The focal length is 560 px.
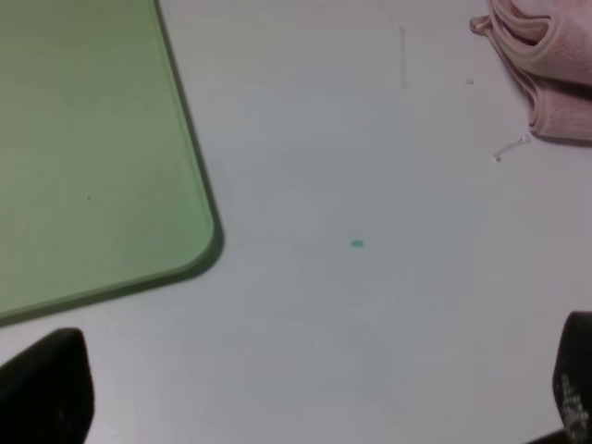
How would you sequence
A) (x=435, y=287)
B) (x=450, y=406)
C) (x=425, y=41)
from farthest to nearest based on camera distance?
(x=425, y=41) > (x=435, y=287) > (x=450, y=406)

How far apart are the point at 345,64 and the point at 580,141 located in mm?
215

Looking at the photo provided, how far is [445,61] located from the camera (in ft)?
1.744

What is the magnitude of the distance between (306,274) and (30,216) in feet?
0.699

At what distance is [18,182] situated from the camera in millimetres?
446

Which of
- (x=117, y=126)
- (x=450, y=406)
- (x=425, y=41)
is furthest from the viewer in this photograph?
(x=425, y=41)

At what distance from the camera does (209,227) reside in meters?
0.422

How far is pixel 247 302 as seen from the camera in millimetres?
395

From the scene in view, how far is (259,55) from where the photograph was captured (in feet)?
1.750

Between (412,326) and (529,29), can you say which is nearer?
(412,326)

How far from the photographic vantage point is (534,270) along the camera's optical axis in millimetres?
412

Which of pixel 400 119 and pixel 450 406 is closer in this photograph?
pixel 450 406

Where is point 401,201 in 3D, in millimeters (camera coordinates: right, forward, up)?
(84, 444, 14)

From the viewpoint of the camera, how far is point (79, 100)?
494 millimetres

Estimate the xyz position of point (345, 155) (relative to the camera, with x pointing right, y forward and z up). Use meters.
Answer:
(0.042, 0.469, 0.053)

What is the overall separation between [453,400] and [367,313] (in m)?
0.077

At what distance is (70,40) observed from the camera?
1.754 ft

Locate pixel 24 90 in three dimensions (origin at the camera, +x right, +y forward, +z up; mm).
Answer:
(-237, 499, 113)

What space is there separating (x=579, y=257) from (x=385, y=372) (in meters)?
0.174

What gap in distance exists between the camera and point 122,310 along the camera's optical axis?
39.1cm

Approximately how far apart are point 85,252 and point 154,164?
0.091 metres

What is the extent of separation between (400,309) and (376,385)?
0.186ft

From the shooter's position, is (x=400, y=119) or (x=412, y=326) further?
(x=400, y=119)
